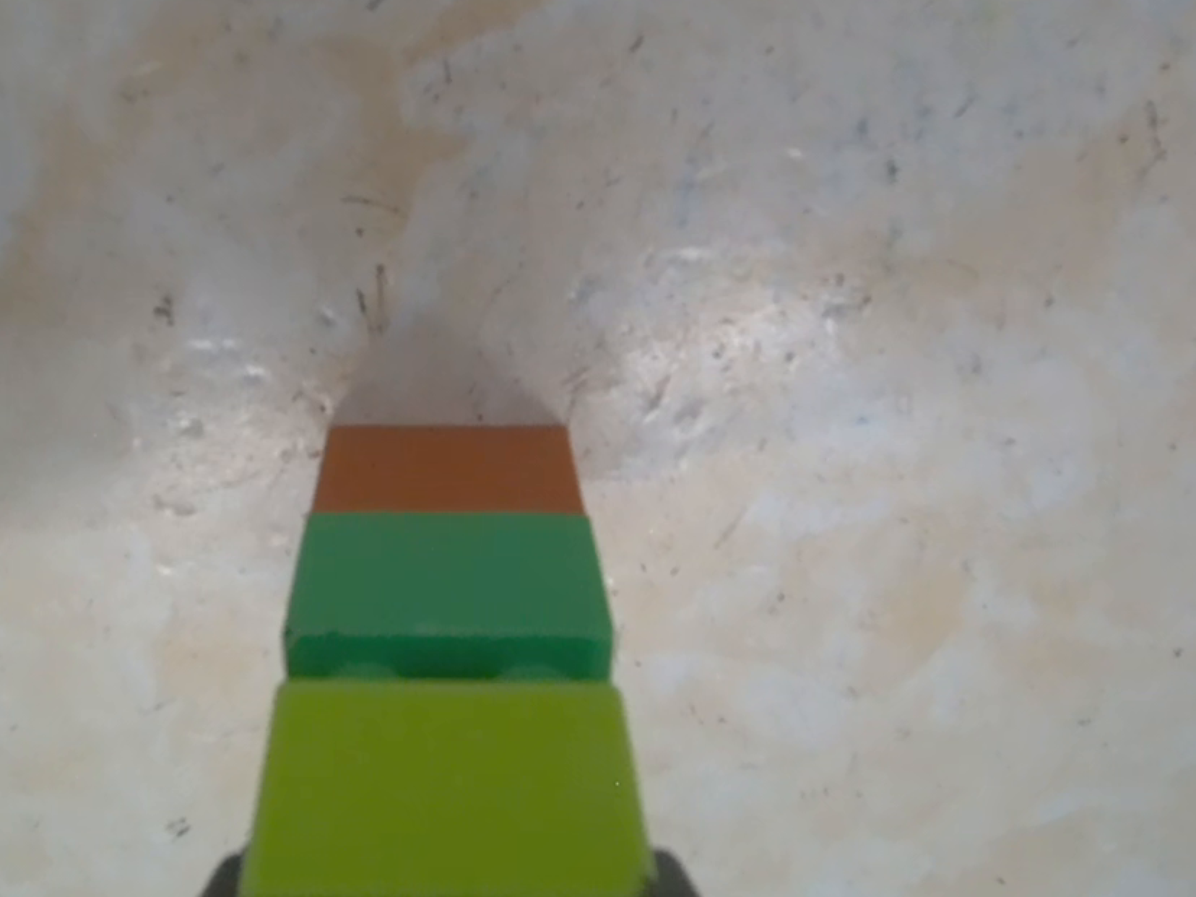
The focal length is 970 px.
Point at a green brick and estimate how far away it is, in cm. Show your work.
Location: (421, 595)
Edge pixels: (293, 593), (606, 597)
Size in the image = sqrt((606 - 293)^2 + (597 - 593)^2) = 313 px
Actual size: about 2.8 cm
Depth = focal length * actual size / size in the image = 970 * 2.8 / 313 = 8.7 cm
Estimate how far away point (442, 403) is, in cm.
11.5
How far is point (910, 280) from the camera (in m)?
0.111
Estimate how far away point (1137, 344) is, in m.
0.116
